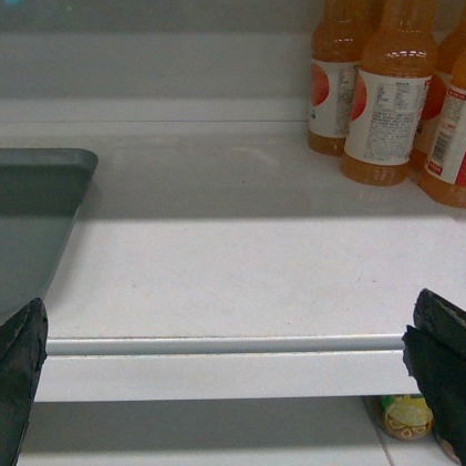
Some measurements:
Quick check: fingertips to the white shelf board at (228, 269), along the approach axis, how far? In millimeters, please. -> Something like 182 mm.
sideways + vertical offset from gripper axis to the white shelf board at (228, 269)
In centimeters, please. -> To line the gripper up with the white shelf board at (228, 269) in its own frame, it should move 1.9 cm right and 13.2 cm down.
